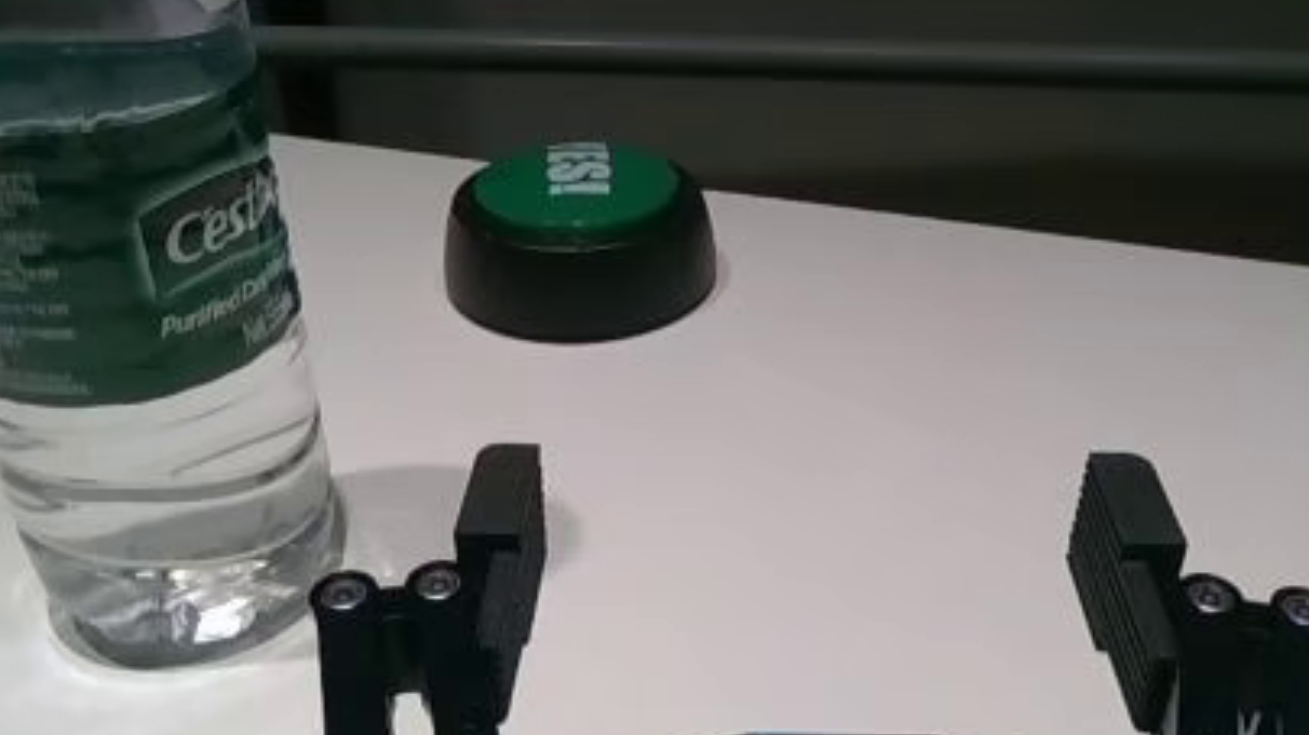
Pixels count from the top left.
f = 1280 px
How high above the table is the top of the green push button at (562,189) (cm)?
4.2 cm
